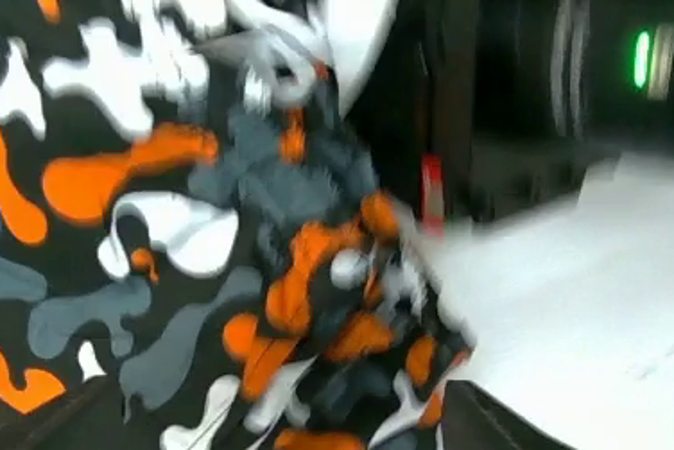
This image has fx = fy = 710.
**Question:** Scanning this image left to right, as in English, would you reach the green light at (640,58) before or after the centre?
**Answer:** after

**Question:** Tapping the shorts at (13,183) on its left edge sends it which way, toward the centre or away from the centre of the image?
**Answer:** toward the centre

